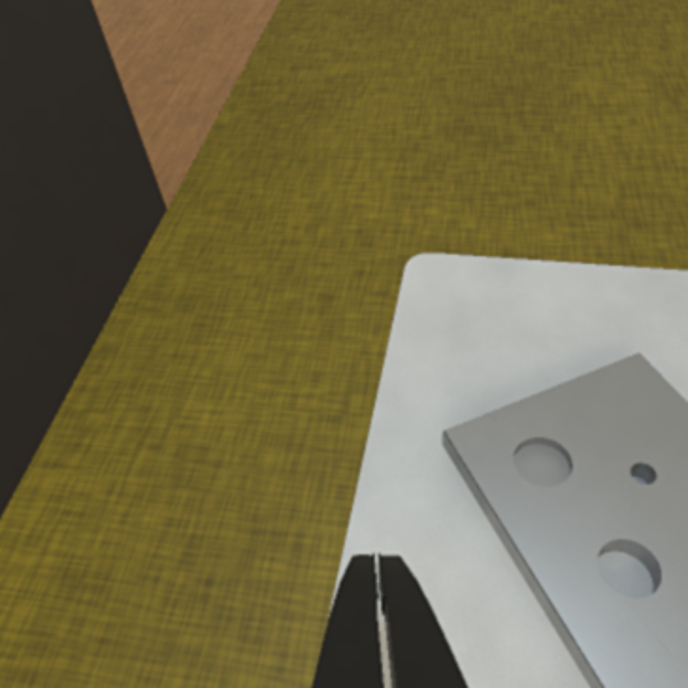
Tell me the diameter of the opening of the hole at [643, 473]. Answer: Around 0.008 meters
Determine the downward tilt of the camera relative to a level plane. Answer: Around 48°
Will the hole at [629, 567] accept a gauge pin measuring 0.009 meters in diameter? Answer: Yep
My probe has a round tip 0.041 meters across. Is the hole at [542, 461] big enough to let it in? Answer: Nope
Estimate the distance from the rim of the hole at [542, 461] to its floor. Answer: Around 0.004 meters
